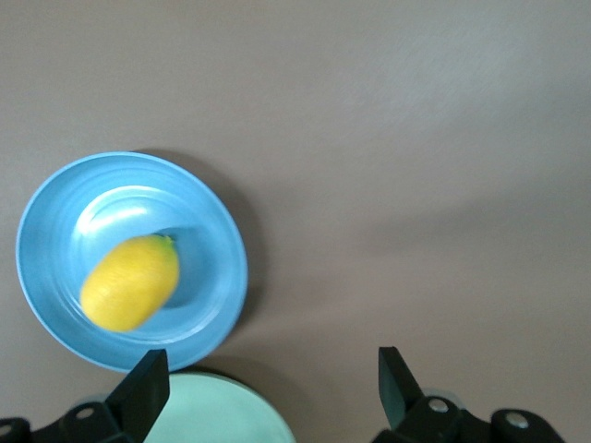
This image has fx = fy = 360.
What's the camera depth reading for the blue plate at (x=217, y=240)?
303 millimetres
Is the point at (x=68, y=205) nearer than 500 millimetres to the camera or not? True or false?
True
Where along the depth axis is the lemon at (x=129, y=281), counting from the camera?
260 millimetres
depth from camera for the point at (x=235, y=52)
284 millimetres
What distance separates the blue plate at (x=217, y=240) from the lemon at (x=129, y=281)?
75 millimetres
